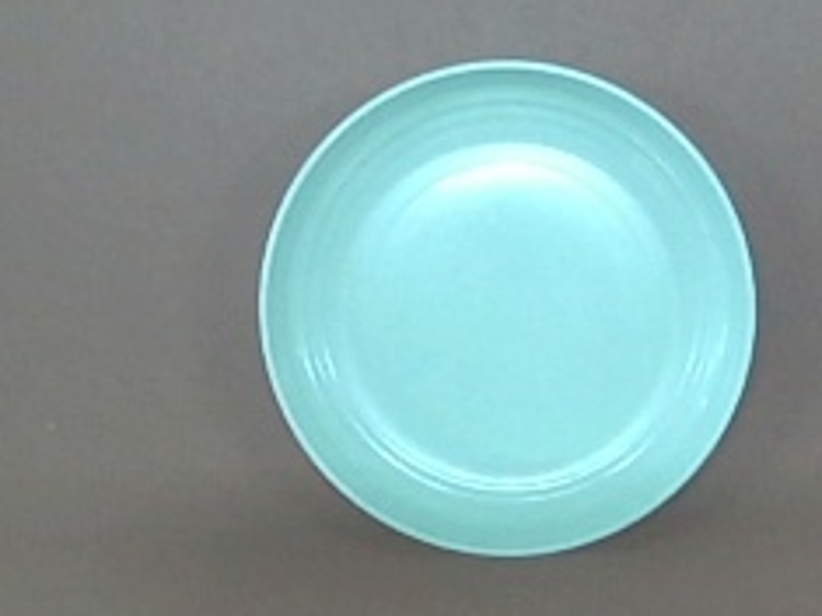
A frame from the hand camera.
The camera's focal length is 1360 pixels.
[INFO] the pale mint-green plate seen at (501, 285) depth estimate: 55 cm
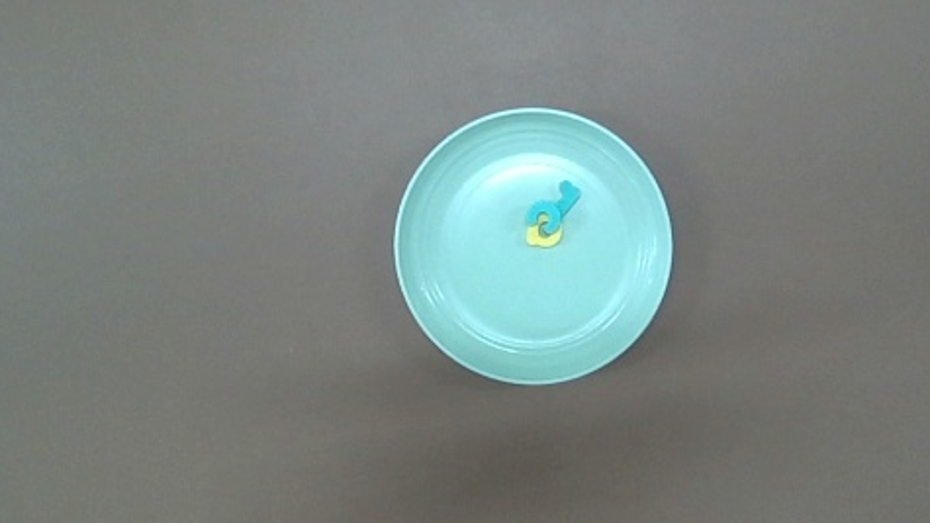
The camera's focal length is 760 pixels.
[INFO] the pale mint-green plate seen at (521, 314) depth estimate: 56 cm
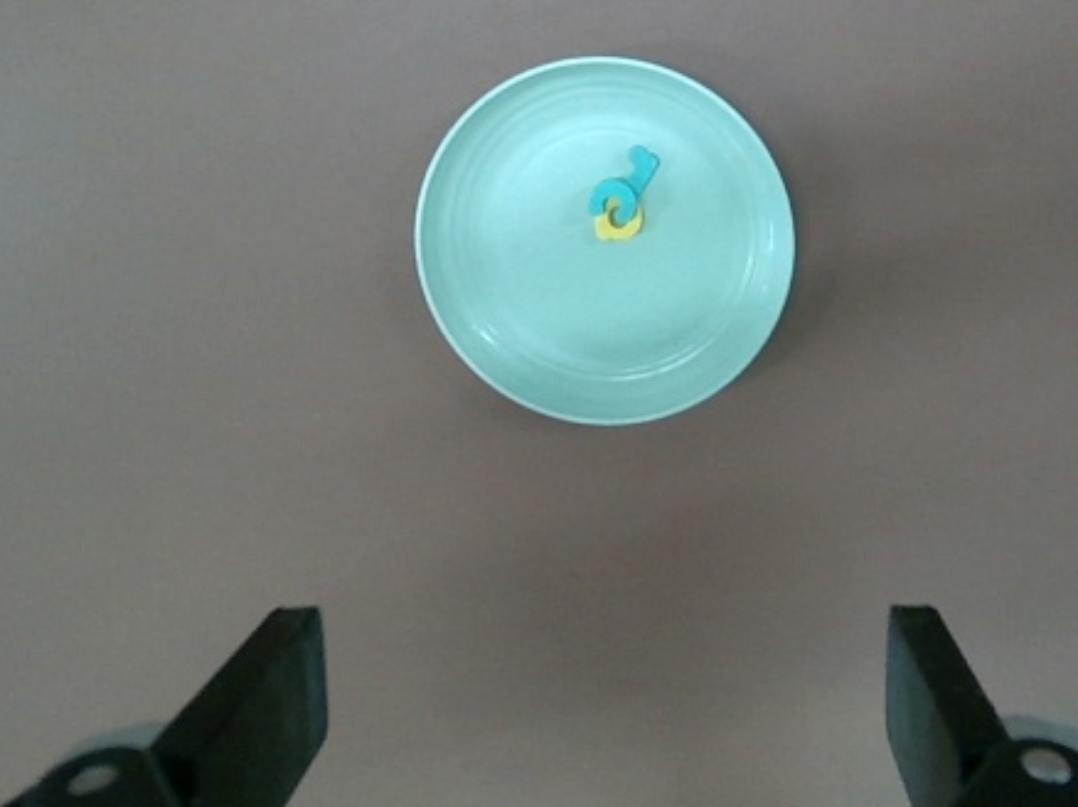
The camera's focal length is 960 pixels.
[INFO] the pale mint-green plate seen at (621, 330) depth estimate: 53 cm
